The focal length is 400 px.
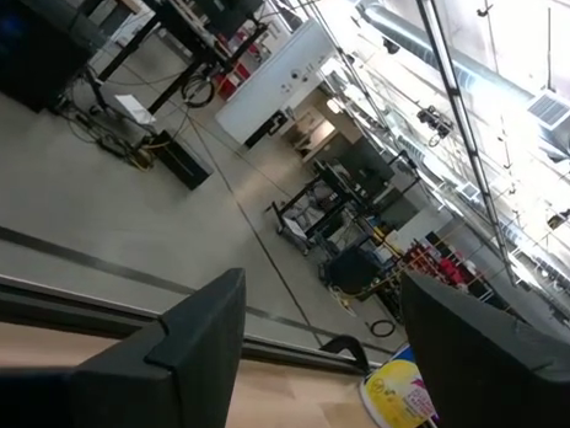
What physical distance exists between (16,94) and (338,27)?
383.5 cm

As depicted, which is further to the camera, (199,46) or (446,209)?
(446,209)

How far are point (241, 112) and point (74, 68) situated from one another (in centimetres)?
259.3

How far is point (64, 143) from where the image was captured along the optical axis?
2.223 meters

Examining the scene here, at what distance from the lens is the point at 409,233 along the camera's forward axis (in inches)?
179.91

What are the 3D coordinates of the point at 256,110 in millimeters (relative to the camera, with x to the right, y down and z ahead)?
(-334, -1203, 4634)

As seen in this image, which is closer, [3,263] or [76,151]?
[3,263]

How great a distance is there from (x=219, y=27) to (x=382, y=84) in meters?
2.565

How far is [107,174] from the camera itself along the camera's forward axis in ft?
7.593

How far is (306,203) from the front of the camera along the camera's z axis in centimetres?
442.6

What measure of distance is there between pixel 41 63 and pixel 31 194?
2.642 ft

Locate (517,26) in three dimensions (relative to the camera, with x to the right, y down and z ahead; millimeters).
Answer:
(1830, -1472, 3093)

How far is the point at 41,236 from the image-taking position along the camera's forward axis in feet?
5.127

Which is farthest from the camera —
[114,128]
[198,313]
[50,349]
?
[114,128]

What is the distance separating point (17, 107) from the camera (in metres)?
2.127

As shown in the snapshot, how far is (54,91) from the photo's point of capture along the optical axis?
216.0cm

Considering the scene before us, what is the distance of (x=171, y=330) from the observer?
0.070 meters

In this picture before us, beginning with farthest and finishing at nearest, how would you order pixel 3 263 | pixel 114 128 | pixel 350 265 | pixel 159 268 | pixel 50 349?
pixel 350 265, pixel 114 128, pixel 159 268, pixel 3 263, pixel 50 349

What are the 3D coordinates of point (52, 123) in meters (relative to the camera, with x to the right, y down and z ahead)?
(-1.329, -0.515, 2.270)

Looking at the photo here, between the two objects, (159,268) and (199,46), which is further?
(199,46)

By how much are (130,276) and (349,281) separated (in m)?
2.754

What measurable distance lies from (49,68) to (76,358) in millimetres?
2272

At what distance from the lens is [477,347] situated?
70 mm
